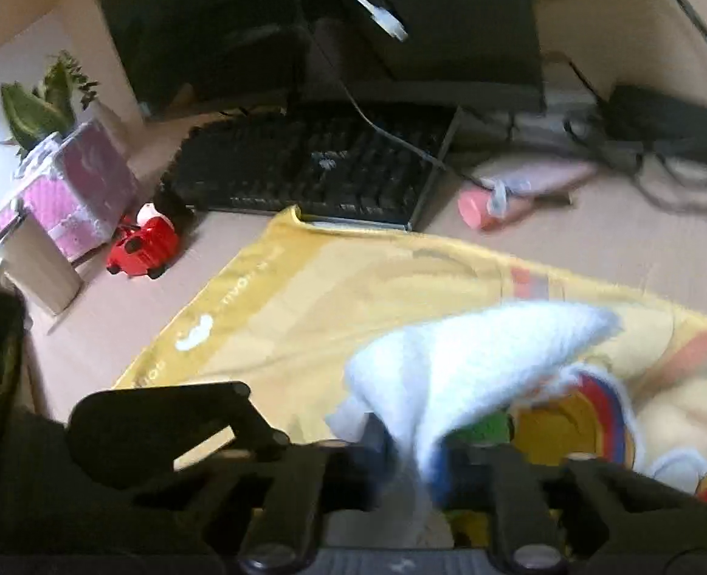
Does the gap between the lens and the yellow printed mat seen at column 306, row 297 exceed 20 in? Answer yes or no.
no
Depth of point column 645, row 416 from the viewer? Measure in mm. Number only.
179
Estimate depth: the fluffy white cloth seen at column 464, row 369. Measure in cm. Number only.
11.8
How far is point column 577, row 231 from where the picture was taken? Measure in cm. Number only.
28.3
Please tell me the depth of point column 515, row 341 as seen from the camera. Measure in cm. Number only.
11.6
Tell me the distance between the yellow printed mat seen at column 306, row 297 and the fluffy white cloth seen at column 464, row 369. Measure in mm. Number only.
228
